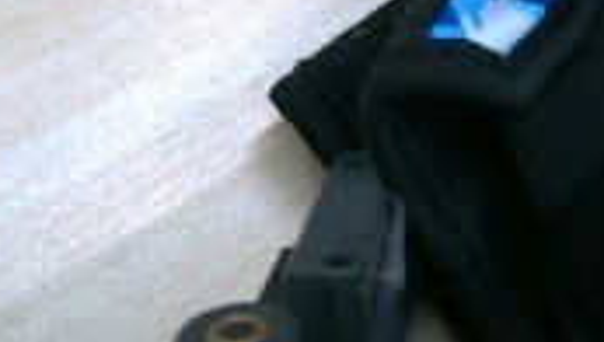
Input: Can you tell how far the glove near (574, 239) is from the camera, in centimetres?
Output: I'd estimate 8.7 cm.
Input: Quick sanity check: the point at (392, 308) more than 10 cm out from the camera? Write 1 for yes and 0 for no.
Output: 0
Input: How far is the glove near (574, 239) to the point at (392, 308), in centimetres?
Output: Straight line: 2.7 cm.
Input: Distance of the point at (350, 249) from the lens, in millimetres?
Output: 74 mm or so.
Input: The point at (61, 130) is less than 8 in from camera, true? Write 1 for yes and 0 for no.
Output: 1
